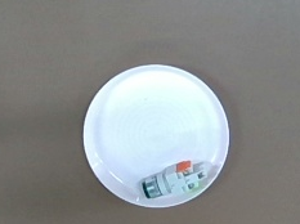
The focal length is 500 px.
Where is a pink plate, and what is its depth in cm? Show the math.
Pixel: (146, 120)
Opposite edges: (82, 136), (229, 136)
Apparent size = 229 - 82 = 147 px
Actual size ≈ 18.6 cm
Depth = focal length × actual size / apparent size = 500 × 18.6 / 147 = 63.3 cm
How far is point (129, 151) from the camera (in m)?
0.65
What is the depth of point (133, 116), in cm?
64.0
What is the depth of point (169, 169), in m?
0.65
